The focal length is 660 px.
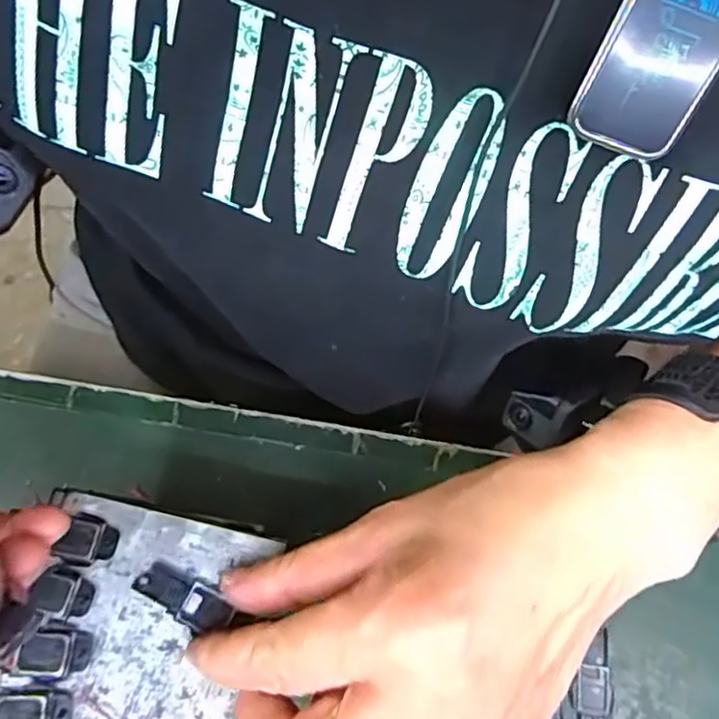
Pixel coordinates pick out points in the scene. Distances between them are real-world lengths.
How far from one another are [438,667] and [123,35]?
7.16 inches

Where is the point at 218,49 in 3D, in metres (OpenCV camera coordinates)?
(-0.036, -0.080, 0.169)

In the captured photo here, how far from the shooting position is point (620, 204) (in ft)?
0.556

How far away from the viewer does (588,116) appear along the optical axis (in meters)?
0.149

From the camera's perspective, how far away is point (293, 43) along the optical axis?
164 mm

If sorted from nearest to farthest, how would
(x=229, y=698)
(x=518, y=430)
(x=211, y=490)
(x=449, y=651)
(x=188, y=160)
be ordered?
(x=449, y=651) → (x=188, y=160) → (x=229, y=698) → (x=518, y=430) → (x=211, y=490)

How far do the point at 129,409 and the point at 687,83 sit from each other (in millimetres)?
266

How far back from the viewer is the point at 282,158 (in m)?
0.188

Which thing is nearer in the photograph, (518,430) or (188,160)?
(188,160)

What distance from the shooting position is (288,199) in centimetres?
19.6

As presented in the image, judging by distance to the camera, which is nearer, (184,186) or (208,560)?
(184,186)

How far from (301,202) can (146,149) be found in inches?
1.86

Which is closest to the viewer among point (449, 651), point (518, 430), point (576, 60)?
point (576, 60)

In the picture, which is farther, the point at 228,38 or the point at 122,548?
the point at 122,548

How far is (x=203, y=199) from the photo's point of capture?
20.3cm

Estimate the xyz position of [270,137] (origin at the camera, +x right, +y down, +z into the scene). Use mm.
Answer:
(-25, -63, 185)

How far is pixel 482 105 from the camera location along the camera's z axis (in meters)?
0.165

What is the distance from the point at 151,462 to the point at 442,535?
0.549 feet

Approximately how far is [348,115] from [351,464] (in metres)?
0.174

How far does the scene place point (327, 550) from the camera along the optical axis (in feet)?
0.711

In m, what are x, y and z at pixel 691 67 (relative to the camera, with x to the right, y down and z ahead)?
(0.073, -0.064, 0.139)

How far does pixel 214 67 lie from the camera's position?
173 millimetres

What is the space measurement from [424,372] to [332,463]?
0.266 feet
